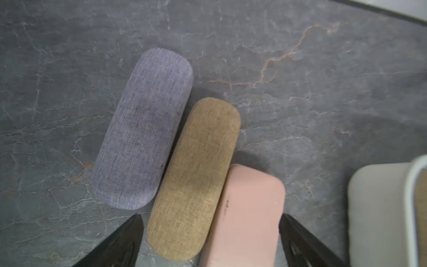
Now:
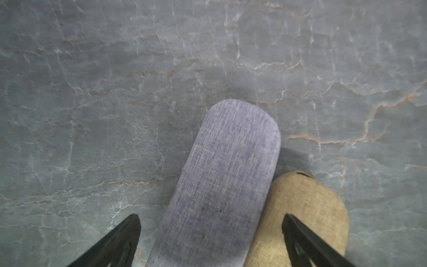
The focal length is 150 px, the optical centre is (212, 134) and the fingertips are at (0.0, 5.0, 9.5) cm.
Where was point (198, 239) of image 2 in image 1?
[134, 127]
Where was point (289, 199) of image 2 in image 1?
[200, 108]
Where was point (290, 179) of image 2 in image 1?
[202, 99]
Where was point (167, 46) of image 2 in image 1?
[114, 21]
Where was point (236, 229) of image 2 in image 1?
[160, 120]
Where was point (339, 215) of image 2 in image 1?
[232, 115]
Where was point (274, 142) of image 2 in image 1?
[186, 71]
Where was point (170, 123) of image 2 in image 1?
[119, 74]
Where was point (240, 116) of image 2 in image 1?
[162, 55]
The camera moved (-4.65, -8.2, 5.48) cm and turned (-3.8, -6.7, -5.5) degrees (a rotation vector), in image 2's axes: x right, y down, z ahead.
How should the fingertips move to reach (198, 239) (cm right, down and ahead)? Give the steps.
Same point in image 1: (134, 127)
Lens distortion: small
Corrected for the turn = (134, 127) rotated by (3.8, 6.7, 5.5) degrees = (156, 111)
Disparity in y = 111 - 239 = -128 px
Pixels from centre = 111 - 134 = -23 px
Depth = (focal length × move down - pixels from centre × move ahead) / disparity = (150 × (-8.2) - (-23) × 5.48) / (-128) = (-1230 - (-126.04)) / (-128) = -1103.96 / (-128) = 8.6 cm
Right of the camera ≈ -0.8 cm
Down from the camera ≈ 5.6 cm
Offset = (right, down, depth) - fingertips = (-0.8, 5.6, 8.6) - (0.0, 5.0, 9.5) = (-0.8, 0.6, -0.9) cm
Is that point where the fingertips would close? yes
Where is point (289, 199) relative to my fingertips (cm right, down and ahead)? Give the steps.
Same point in image 1: (200, 108)
Lens distortion: small
Corrected for the turn = (200, 108) rotated by (3.8, 6.7, 5.5) degrees = (221, 97)
Disparity in y = 97 - 199 = -102 px
Pixels from centre = 97 - 134 = -37 px
Depth = (focal length × move down - pixels from centre × move ahead) / disparity = (150 × (-8.2) - (-37) × 5.48) / (-102) = (-1230 - (-202.76)) / (-102) = -1027.24 / (-102) = 10.1 cm
Right of the camera ≈ 5.2 cm
Down from the camera ≈ 4.1 cm
Offset = (right, down, depth) - fingertips = (5.2, 4.1, 10.1) - (0.0, 5.0, 9.5) = (5.2, -0.9, 0.6) cm
Is that point where the fingertips would close? no
